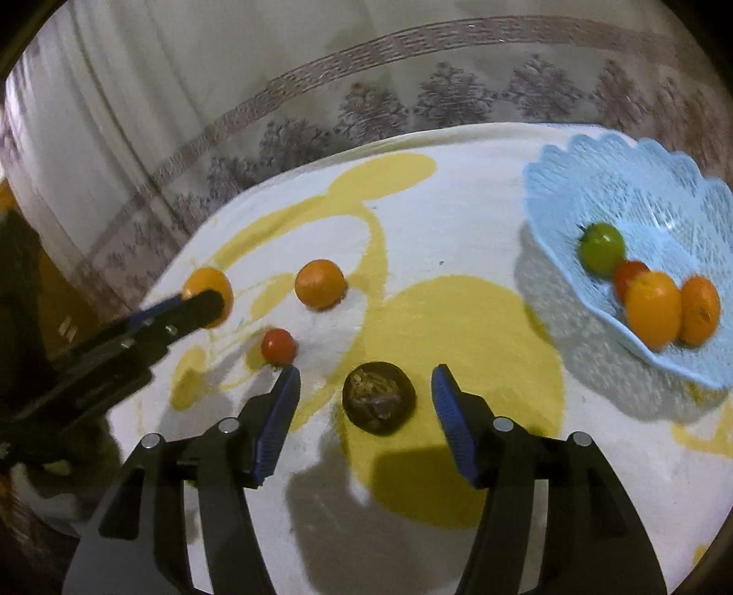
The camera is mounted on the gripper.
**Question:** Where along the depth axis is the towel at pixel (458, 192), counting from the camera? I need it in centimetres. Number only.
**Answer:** 25.0

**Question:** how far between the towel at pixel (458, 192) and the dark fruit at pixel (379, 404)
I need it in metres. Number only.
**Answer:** 0.214

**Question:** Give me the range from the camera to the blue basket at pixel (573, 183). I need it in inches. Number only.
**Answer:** 6.1

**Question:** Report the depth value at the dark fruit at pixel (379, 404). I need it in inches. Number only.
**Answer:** 5.2

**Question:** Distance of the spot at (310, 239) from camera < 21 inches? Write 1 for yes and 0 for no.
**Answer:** 1

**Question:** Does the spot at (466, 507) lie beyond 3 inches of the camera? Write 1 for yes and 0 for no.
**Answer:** 1

